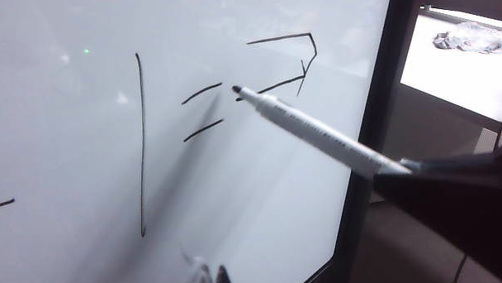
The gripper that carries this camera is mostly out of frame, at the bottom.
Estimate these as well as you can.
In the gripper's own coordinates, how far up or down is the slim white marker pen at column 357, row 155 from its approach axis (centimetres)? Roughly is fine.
4 centimetres down
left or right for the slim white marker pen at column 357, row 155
right
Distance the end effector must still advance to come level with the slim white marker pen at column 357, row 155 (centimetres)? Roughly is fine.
11 centimetres
